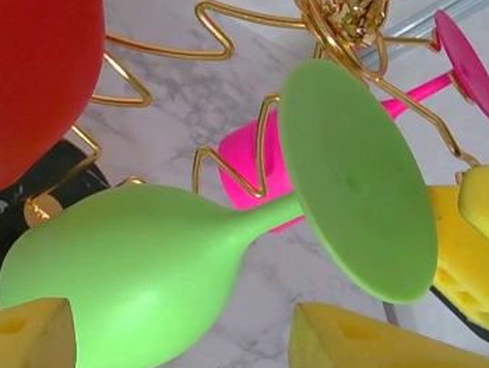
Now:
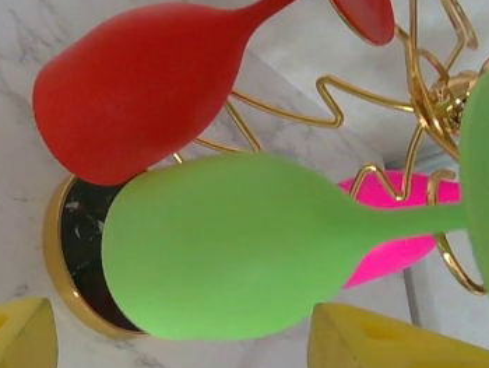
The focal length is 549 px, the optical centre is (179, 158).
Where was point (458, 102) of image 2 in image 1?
[356, 12]
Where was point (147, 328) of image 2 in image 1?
hidden
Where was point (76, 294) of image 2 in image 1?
out of view
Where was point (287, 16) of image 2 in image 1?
out of view
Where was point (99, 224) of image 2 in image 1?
out of view
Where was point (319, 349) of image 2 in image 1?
on the gripper
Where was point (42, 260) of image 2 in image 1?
out of view
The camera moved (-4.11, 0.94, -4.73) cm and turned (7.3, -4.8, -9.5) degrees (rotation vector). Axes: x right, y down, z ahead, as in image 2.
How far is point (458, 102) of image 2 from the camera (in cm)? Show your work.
Match in image 1: (356, 12)
Lens distortion: small
Corrected for the turn = (356, 12) rotated by (-7.3, 4.8, 9.5) degrees = (420, 116)
Parallax in x = 420 - 458 = -38 px
Pixels from centre = 420 - 179 = 241 px
Depth = (focal length * move right - pixels from centre * move ahead) / parallax = (549 * (-4.11) - 241 * (-4.73)) / (-38) = (-2256.39 - (-1139.93)) / (-38) = -1116.46 / (-38) = 29.4 cm
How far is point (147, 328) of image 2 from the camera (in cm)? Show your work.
Match in image 1: hidden, so can't triangulate
Depth by eye: about 24.1 cm
